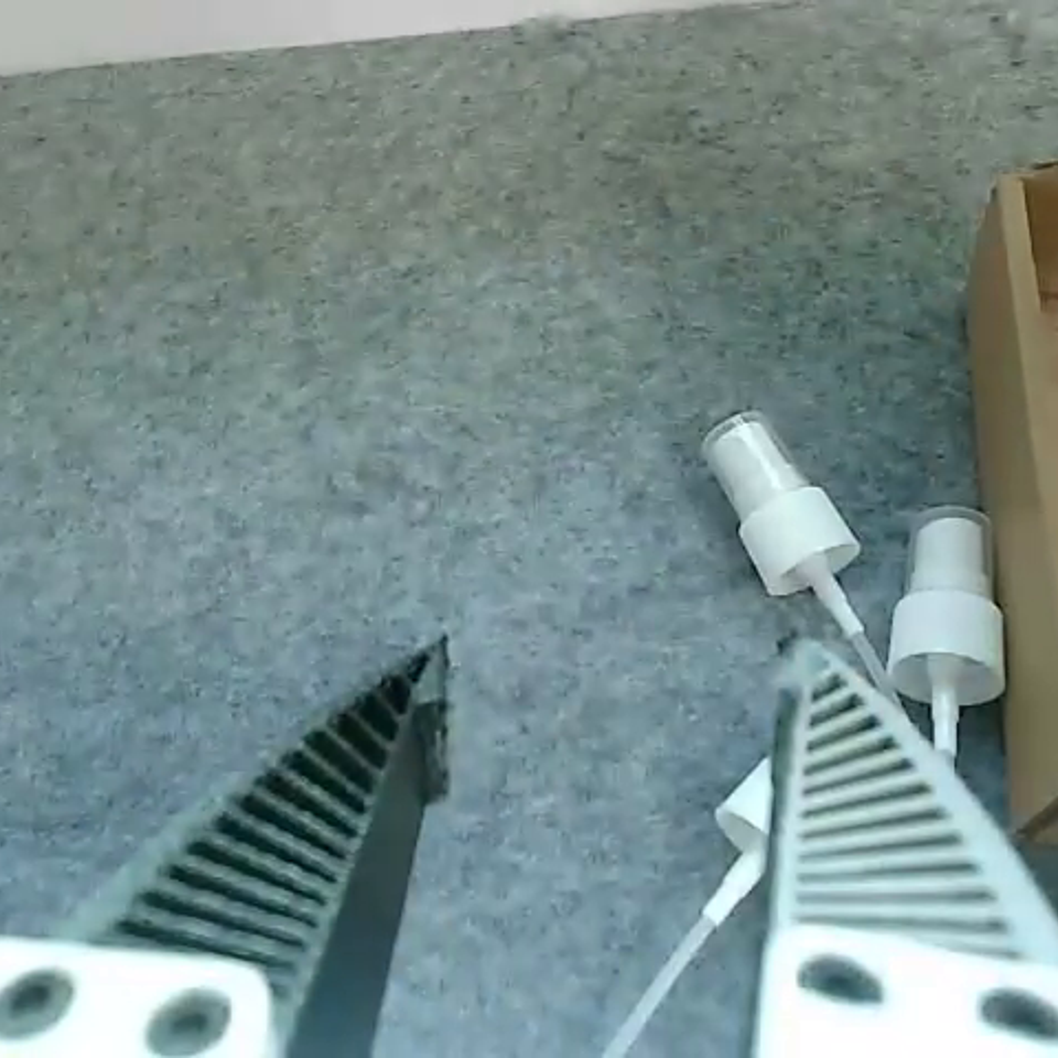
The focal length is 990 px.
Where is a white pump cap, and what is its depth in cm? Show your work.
Pixel: (799, 541)
Edges: (722, 425), (823, 583)
Apparent size = sqrt((823 - 722)^2 + (583 - 425)^2) = 188 px
Actual size: about 4.5 cm
Depth = focal length * actual size / apparent size = 990 * 4.5 / 188 = 23.7 cm
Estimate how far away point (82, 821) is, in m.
0.23
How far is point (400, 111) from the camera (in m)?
0.35
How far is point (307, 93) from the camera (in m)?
0.36
